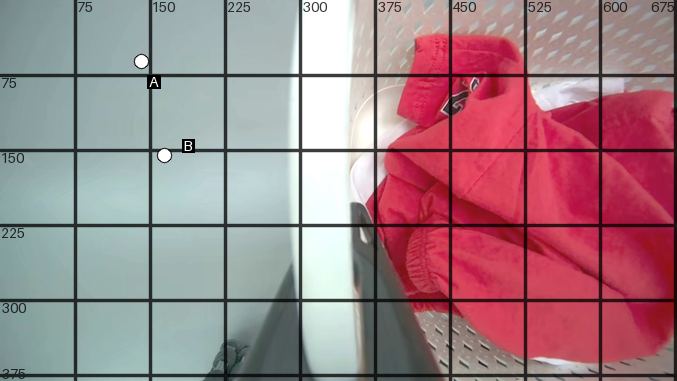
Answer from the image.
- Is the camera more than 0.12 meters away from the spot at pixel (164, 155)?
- Yes
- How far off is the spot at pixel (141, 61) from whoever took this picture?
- Around 0.282 meters
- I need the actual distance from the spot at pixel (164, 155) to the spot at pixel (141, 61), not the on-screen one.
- Around 0.111 meters
